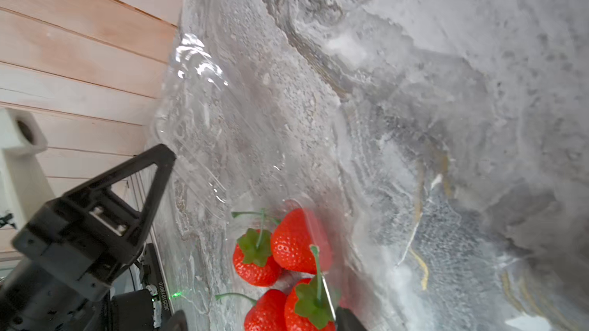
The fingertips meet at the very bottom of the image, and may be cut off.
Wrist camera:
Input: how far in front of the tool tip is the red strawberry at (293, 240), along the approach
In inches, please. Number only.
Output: 2.8
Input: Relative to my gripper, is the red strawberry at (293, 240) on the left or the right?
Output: right
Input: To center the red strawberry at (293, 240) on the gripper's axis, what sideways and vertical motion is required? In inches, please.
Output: 0.7 right, then 0.9 down
